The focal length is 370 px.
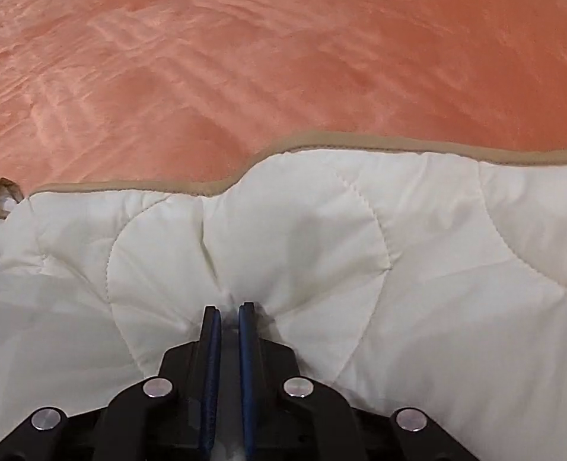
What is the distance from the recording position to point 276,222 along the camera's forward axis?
0.113 m

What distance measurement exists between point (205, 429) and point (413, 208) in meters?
0.085

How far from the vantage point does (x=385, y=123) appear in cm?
17.7

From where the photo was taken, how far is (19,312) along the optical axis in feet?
0.347

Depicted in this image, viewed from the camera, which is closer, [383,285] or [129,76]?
[383,285]

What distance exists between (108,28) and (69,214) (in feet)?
0.844

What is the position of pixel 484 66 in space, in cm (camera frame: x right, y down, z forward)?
(14.6, -11.3, 21.1)

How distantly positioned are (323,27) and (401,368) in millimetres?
240

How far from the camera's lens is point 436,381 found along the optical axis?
0.084 metres

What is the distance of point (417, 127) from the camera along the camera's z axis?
0.175m

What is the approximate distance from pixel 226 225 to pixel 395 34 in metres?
0.209

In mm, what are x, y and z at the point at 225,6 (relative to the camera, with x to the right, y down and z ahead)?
(-46, -198, 277)

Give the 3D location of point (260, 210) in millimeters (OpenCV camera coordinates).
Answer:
(-7, -6, 115)

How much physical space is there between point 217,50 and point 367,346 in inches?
8.57

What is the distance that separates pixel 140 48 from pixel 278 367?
26.1 centimetres

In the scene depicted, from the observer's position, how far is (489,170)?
0.376ft

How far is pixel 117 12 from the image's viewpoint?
1.005 feet

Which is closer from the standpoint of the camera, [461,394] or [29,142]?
[461,394]

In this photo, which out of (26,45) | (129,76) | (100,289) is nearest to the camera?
(100,289)

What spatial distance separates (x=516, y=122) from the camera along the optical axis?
0.177 m

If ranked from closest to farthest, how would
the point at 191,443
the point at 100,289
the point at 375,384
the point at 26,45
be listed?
the point at 191,443 < the point at 375,384 < the point at 100,289 < the point at 26,45

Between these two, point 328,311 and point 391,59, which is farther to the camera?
point 391,59

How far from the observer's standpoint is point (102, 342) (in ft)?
0.341
